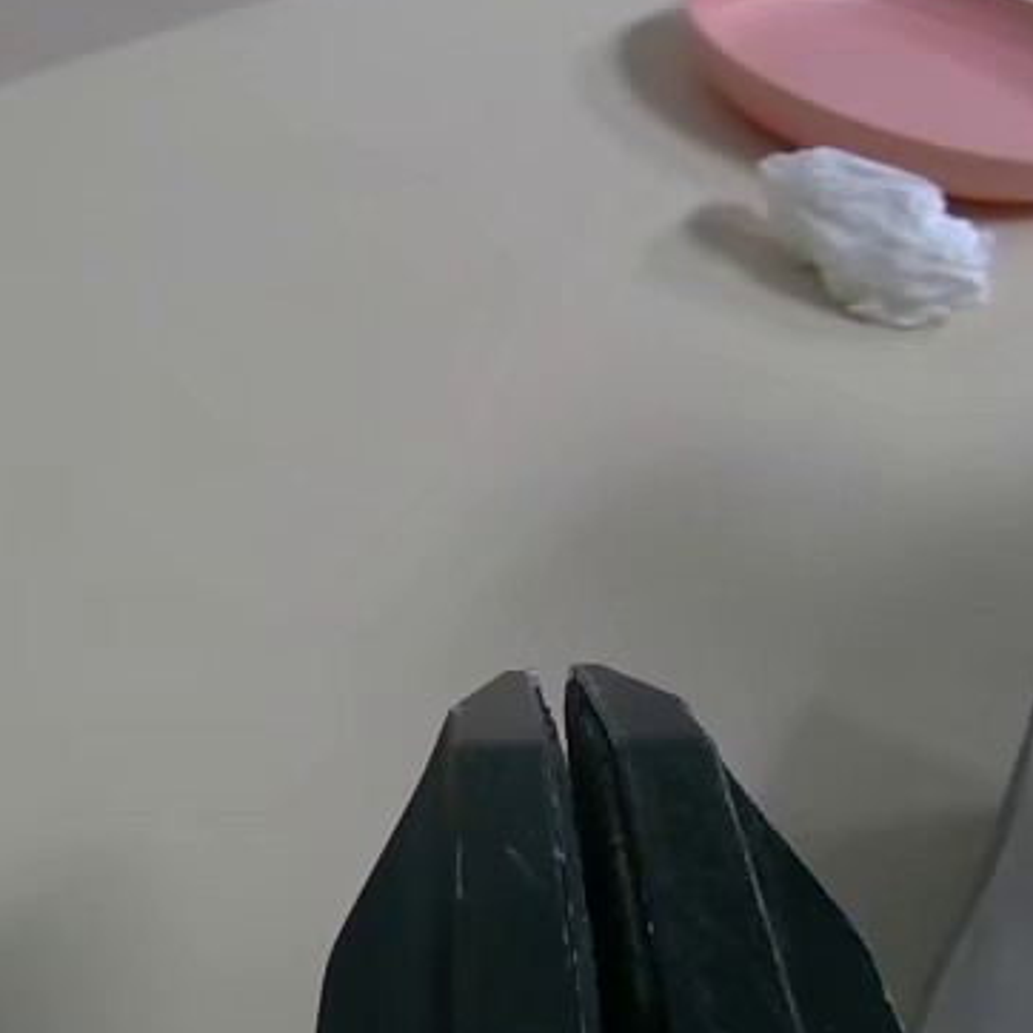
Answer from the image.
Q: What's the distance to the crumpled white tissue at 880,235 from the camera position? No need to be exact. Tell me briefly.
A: The z-distance from the camera to the crumpled white tissue at 880,235 is 31 cm.
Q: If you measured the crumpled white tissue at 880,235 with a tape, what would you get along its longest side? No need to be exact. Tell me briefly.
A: Tip to tip, the crumpled white tissue at 880,235 measures about 7 cm.
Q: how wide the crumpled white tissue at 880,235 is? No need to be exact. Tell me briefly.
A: The true width of the crumpled white tissue at 880,235 is 4 cm.
